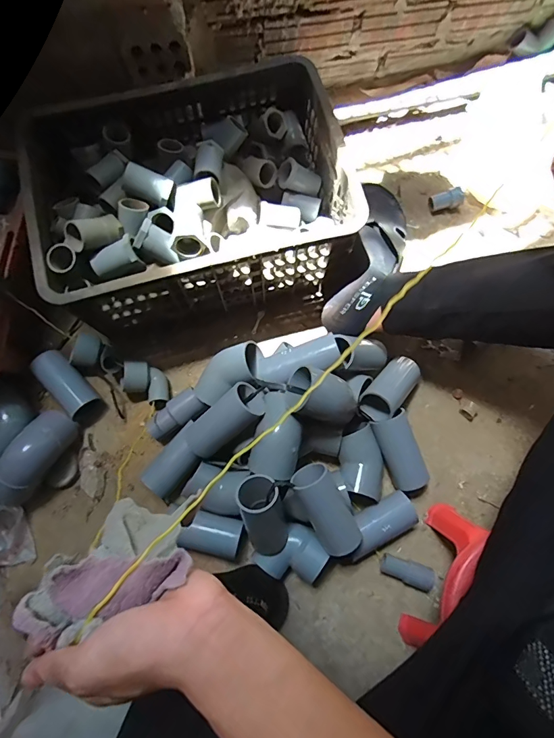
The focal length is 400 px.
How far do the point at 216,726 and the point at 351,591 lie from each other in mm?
445

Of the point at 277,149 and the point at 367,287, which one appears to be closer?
the point at 367,287

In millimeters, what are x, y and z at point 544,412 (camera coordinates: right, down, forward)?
(458, 74, 682)

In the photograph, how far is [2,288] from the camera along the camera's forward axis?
1.918 feet

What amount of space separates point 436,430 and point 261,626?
1.694ft

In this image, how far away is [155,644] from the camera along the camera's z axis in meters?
0.23

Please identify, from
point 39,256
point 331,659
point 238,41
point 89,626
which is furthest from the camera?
point 238,41

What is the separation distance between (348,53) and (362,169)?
9.27 inches

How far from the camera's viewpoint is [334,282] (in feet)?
2.34

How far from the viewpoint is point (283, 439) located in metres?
0.55

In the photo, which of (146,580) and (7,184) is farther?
(7,184)

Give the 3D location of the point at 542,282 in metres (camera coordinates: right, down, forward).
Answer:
(0.321, -0.105, 0.484)

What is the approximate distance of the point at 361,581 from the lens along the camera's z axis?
618mm

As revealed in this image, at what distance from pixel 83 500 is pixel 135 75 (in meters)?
0.69

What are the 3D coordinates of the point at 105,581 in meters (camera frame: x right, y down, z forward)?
(-0.111, 0.138, 0.259)

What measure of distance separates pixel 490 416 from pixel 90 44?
86.4 centimetres

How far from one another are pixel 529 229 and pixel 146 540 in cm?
83.8

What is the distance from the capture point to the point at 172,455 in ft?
1.97

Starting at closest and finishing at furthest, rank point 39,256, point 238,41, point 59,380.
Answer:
point 39,256 < point 59,380 < point 238,41

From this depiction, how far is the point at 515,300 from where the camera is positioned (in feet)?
1.61

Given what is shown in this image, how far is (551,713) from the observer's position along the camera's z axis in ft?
0.89

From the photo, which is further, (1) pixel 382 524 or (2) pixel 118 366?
(2) pixel 118 366

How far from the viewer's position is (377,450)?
620 millimetres
